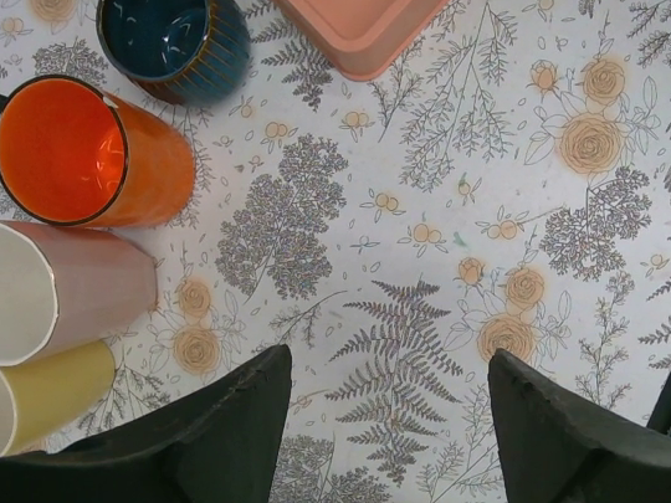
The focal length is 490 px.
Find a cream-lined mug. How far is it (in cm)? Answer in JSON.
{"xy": [70, 286], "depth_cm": 27.4}
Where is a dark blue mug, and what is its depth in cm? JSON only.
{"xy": [180, 46], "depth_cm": 34.9}
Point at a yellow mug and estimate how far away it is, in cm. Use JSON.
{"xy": [41, 394], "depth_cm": 30.7}
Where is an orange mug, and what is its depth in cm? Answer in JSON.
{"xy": [83, 158], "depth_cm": 34.9}
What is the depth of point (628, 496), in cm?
6.2
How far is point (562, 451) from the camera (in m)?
0.086
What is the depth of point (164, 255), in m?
0.374
